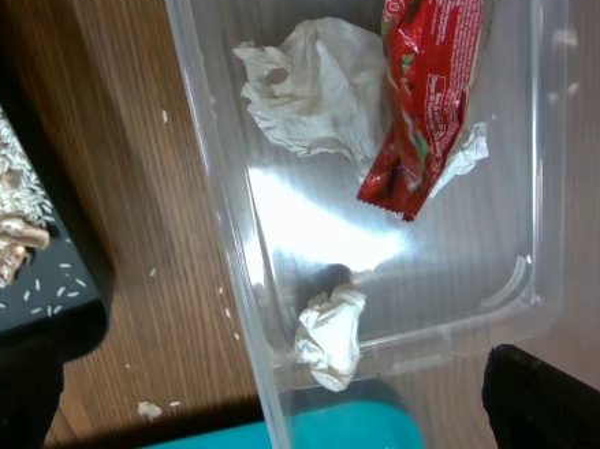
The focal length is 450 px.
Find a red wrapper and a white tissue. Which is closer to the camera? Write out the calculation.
Red wrapper: at (432, 14), depth ≈ 18.2 cm
White tissue: at (325, 339), depth ≈ 24.3 cm
Compare the depths: 18.2 < 24.3
Closer: red wrapper
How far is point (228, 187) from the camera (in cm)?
24.5
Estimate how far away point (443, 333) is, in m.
0.29
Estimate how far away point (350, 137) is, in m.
0.20
